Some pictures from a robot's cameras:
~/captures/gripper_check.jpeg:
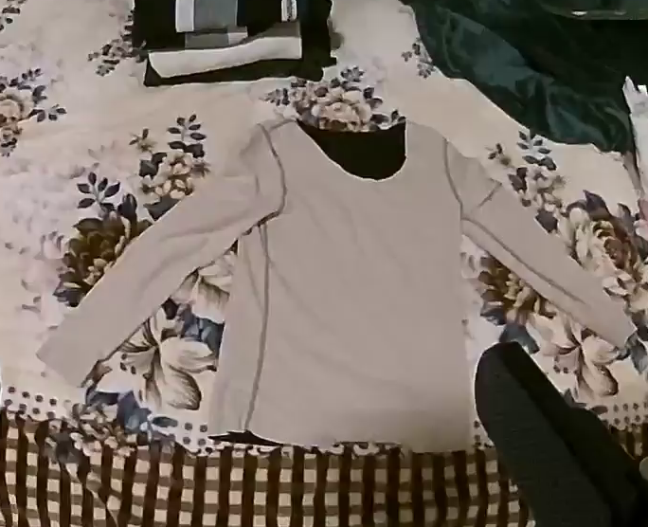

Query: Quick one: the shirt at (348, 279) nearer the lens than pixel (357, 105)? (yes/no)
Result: Yes
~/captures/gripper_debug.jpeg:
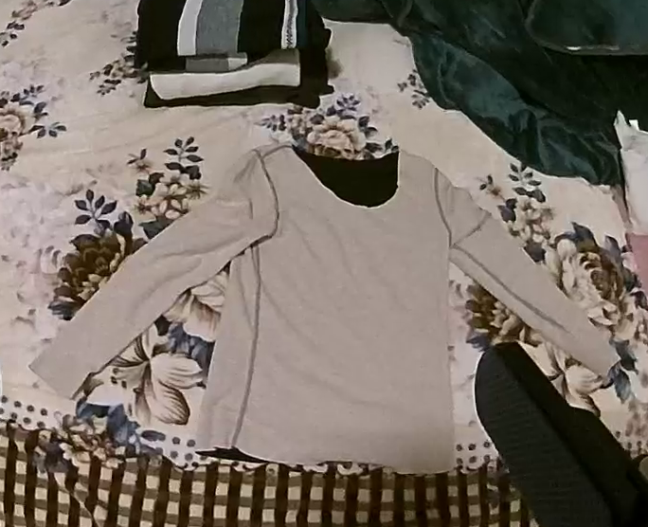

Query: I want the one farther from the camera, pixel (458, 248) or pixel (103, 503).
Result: Pixel (458, 248)
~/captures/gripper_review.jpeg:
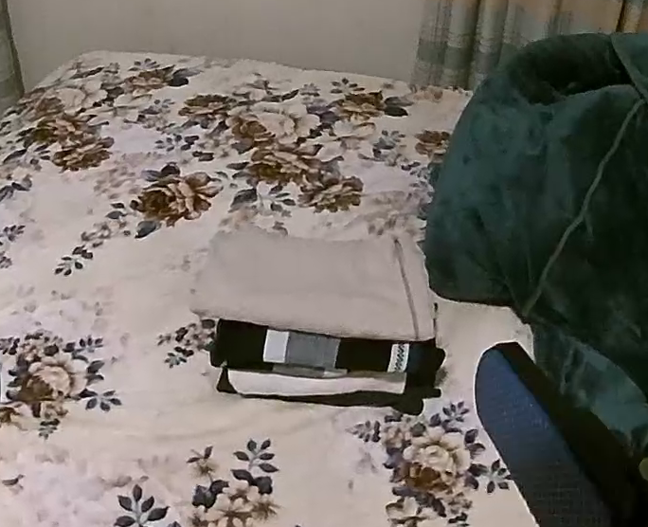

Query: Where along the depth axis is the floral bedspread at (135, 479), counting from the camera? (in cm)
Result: 69.0cm
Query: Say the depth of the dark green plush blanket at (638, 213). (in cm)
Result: 86.6cm
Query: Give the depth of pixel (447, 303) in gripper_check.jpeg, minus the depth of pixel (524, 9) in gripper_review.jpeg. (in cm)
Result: -65.2cm
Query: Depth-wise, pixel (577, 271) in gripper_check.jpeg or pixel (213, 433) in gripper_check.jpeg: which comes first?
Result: Pixel (213, 433) in gripper_check.jpeg
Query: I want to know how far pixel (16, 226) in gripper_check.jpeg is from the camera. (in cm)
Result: 75.4cm
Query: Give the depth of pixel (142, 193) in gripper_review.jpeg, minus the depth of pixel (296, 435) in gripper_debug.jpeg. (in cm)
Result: 41.2cm
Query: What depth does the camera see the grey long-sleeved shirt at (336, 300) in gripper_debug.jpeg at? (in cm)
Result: 79.6cm
